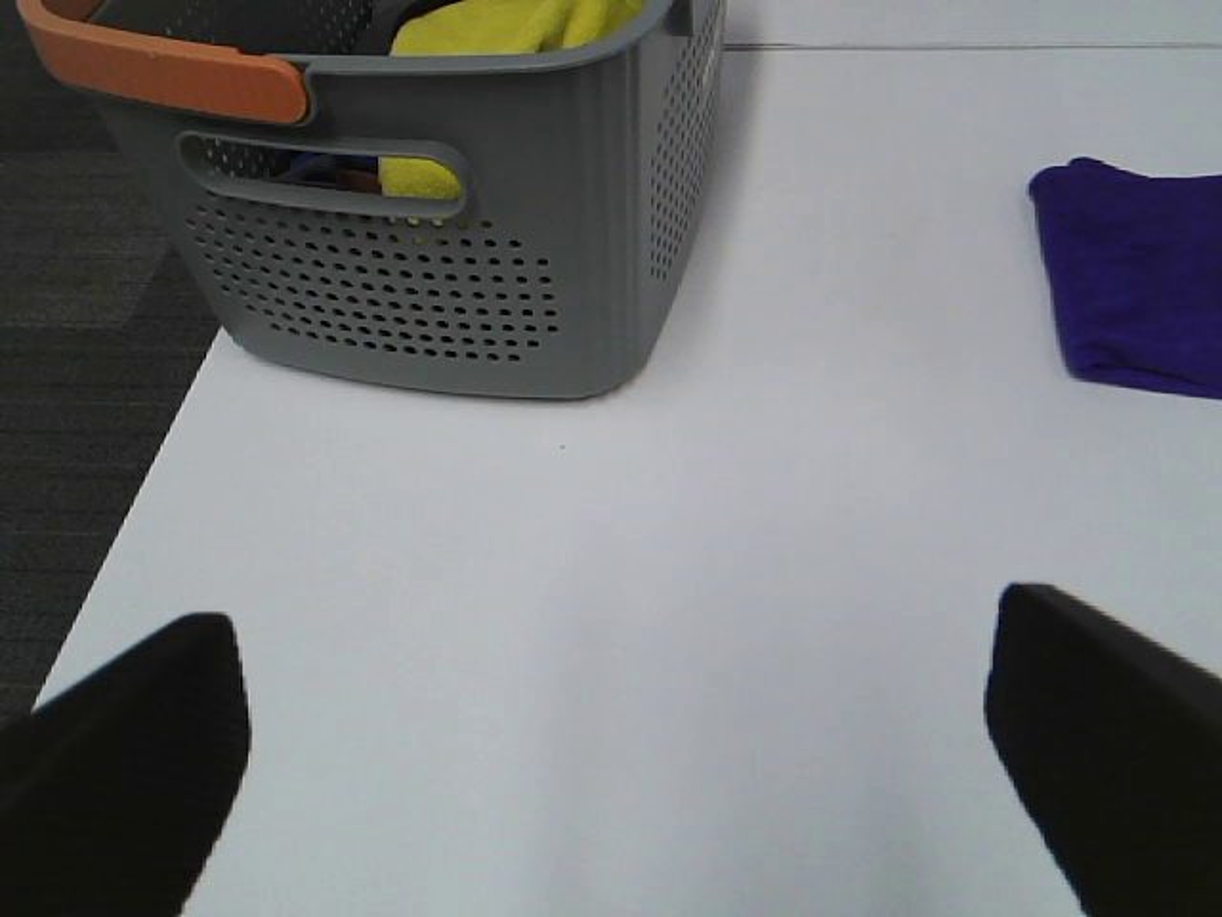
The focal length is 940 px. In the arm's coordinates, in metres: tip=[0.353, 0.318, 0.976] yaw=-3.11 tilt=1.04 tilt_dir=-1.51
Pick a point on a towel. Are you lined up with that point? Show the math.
Towel: at (1137, 277)
Going straight down, the gripper lands: below the picture
Error right in the picture ≈ 0.251 m
Error up in the picture ≈ 0.290 m
Picture right, in the arm's axes = (cos(yaw), sin(yaw)) = (cos(-3.11), sin(-3.11)) = (-1.000, -0.032)
Picture up, in the arm's axes = (-sin(yaw), cos(yaw)) = (0.032, -1.000)
Move = error right · picture right + error up · picture up = 0.251 · (-1.000, -0.032) + 0.290 · (0.032, -1.000) = (-0.242, -0.298) m
Target = tip + move = (0.353, 0.318) + (-0.242, -0.298) = (0.111, 0.020) m
Length of the move = √((-0.242)² + (-0.298)²) = 0.384 m
Lined up (within 0.02 m)? 0.384 ≥ 0.02, so no
